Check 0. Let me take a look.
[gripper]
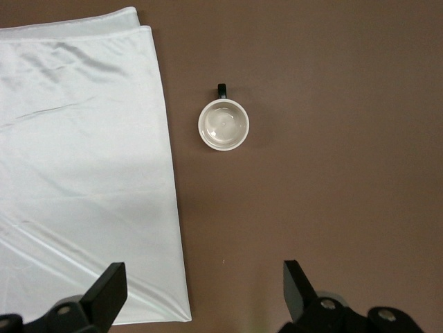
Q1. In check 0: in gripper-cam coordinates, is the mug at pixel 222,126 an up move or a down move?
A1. up

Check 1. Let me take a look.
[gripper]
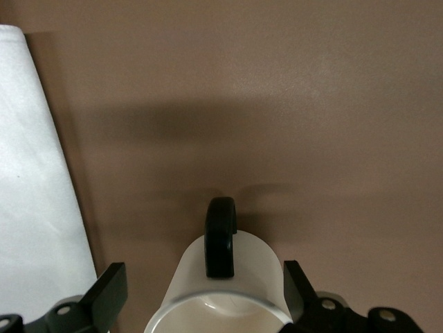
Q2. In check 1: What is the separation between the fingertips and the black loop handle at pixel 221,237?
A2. 28 millimetres

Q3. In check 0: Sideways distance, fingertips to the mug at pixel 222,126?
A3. right by 15 millimetres

